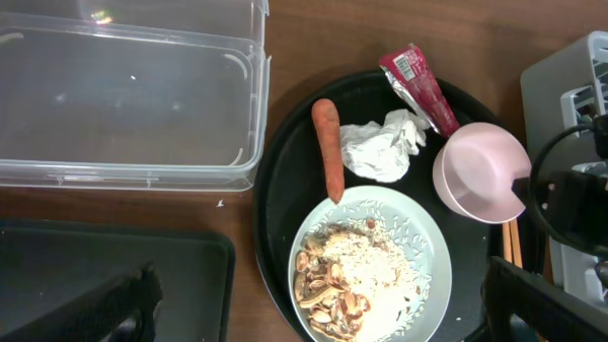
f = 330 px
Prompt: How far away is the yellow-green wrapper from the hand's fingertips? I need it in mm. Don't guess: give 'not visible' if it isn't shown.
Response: not visible

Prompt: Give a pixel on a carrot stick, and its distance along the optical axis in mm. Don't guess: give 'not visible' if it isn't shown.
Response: (326, 161), 367 mm

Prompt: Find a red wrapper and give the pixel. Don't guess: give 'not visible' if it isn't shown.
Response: (418, 78)

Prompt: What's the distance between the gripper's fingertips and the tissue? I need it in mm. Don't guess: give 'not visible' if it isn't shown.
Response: 300

